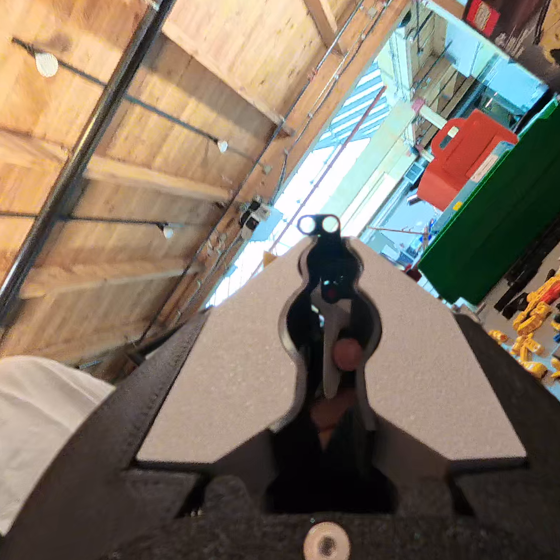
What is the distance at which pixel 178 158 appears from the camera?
454.8 cm

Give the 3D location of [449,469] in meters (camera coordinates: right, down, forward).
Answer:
(0.028, 0.031, 0.059)

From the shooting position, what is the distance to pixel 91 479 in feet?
0.22

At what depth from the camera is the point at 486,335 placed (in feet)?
0.27

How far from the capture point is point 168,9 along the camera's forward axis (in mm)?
2694

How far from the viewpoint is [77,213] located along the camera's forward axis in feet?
13.21

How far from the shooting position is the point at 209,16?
3564mm

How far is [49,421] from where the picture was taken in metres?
0.36

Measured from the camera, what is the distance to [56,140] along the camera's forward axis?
3306 millimetres

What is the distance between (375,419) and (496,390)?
0.03 metres

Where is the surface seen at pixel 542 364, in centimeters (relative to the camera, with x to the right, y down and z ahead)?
(17.8, 5.7, 23.8)

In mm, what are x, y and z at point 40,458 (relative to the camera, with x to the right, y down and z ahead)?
(-175, 136, 326)

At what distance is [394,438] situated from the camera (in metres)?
0.07
